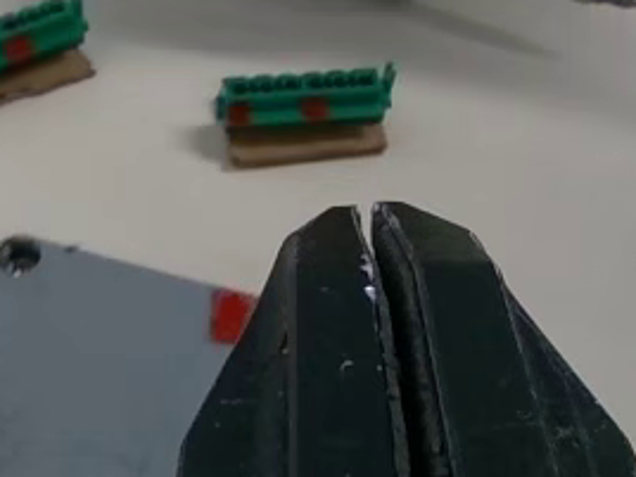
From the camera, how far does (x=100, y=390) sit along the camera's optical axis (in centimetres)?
13.7

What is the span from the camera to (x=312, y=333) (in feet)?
0.226

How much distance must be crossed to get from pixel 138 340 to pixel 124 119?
0.117m

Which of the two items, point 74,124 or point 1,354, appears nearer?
point 1,354

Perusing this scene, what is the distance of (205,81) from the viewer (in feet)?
0.847

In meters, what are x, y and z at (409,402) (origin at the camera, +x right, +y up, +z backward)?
(0.006, -0.011, -0.067)

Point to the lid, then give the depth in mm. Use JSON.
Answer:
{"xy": [5, 459], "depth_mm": 129}

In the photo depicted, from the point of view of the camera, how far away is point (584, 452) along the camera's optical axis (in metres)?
0.065

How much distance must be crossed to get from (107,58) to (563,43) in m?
0.137

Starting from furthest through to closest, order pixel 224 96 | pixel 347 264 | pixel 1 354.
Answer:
pixel 224 96
pixel 1 354
pixel 347 264

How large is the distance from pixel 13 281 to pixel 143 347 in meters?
0.024

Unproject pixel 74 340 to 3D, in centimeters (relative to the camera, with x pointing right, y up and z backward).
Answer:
(-3.7, -1.5, -14.2)

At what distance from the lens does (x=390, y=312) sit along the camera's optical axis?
0.074m

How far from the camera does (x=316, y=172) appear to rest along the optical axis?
0.800 ft

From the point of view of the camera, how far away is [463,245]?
0.260ft

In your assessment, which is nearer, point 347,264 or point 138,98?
point 347,264

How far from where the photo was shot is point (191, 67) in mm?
261

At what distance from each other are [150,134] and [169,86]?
0.060 ft
